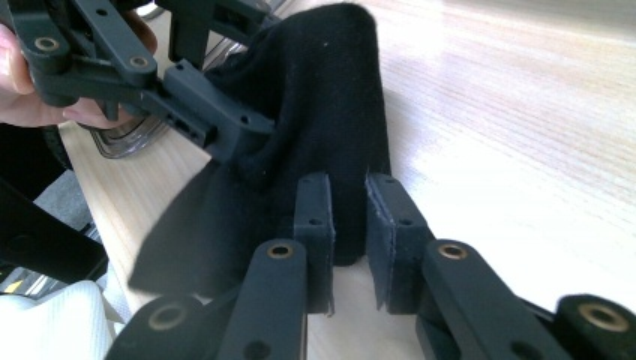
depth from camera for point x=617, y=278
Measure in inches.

3.3 inches.

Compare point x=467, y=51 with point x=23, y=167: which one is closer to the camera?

Point x=467, y=51.

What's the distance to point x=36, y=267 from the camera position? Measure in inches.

15.2 inches.

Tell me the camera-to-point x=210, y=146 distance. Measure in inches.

3.6 inches.

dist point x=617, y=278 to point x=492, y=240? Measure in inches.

1.2 inches.

